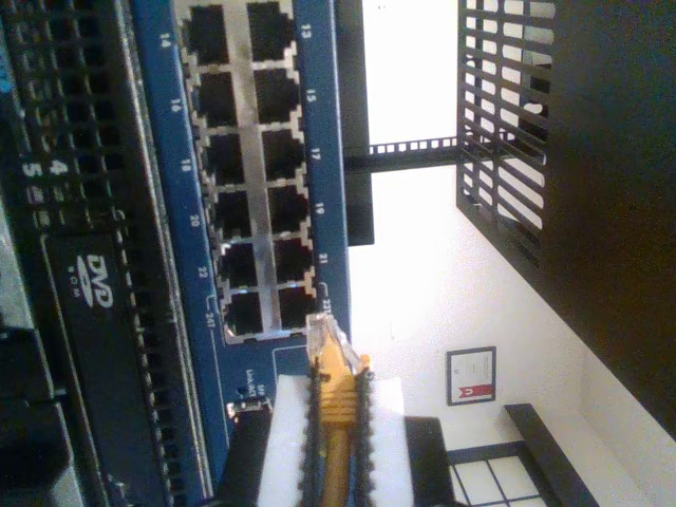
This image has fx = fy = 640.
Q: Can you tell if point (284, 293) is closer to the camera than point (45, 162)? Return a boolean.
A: false
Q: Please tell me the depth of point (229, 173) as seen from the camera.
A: 15.7 centimetres
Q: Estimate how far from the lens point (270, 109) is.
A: 15.2 centimetres
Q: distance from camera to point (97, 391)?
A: 16.0 centimetres
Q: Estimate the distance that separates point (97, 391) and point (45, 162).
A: 5.8 centimetres
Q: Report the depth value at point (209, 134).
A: 15.0 centimetres
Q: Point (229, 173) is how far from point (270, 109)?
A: 1.9 centimetres
